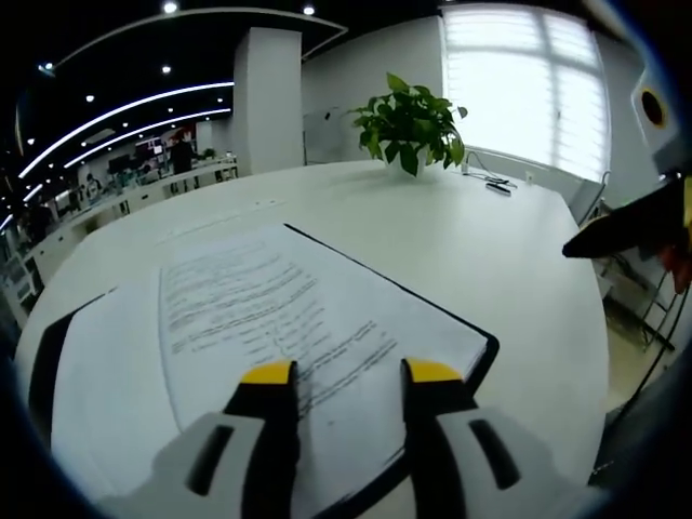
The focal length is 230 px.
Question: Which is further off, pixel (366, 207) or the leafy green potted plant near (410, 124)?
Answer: leafy green potted plant near (410, 124)

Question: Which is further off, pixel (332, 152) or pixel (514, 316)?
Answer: pixel (332, 152)

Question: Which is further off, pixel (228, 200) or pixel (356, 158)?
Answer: pixel (356, 158)

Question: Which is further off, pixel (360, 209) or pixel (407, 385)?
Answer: pixel (360, 209)

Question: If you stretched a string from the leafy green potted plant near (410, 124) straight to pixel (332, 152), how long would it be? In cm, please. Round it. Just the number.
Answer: 276

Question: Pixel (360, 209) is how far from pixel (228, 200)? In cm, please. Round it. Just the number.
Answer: 36

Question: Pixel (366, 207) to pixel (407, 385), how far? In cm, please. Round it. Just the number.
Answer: 37

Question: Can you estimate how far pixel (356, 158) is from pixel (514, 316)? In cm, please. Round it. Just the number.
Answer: 298

